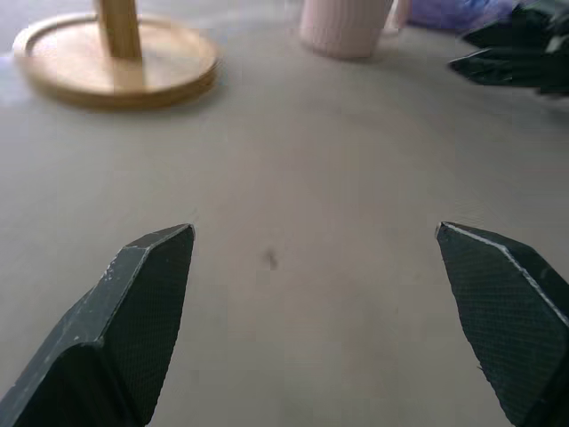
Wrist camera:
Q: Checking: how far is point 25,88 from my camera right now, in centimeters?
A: 22 cm.
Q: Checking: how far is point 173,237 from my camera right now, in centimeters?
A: 9 cm.
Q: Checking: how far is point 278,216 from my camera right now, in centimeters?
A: 18 cm.
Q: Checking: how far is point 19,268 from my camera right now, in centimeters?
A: 14 cm.
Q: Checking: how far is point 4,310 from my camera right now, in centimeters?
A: 12 cm.
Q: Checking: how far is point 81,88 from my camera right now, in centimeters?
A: 22 cm.
